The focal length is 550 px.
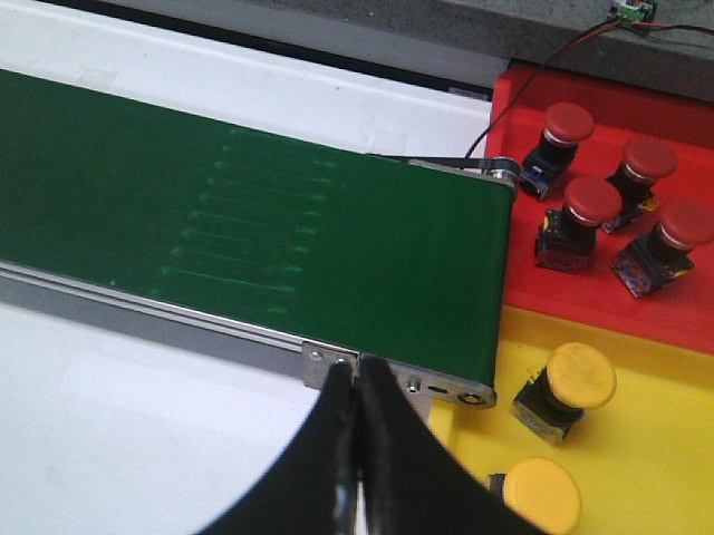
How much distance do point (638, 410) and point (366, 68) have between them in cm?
38.0

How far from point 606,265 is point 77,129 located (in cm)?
40.5

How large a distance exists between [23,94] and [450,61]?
1.163 ft

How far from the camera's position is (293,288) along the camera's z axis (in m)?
0.330

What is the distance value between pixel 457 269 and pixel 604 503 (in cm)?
16.8

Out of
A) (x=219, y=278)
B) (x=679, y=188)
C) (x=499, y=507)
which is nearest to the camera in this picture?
(x=499, y=507)

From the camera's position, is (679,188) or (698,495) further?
(679,188)

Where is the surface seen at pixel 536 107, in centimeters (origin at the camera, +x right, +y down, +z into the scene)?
(17.2, -13.9, 52.1)

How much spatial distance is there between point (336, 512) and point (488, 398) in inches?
10.21

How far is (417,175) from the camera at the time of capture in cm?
38.3

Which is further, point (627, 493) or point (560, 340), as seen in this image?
point (560, 340)

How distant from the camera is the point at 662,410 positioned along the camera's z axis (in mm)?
373

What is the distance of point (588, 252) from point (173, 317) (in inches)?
11.39

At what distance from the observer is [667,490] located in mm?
346

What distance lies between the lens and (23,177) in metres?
0.362

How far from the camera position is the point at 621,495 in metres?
0.343

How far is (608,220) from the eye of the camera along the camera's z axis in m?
0.367

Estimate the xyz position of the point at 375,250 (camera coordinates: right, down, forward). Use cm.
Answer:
(1.4, -0.3, 34.9)

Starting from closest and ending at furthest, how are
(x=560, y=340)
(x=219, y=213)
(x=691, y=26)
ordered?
(x=219, y=213), (x=560, y=340), (x=691, y=26)

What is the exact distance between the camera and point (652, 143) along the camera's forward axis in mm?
401

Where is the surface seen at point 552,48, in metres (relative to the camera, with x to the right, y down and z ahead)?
(0.166, -0.172, 0.461)

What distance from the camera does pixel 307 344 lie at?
316mm

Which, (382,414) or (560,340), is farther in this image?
(560,340)
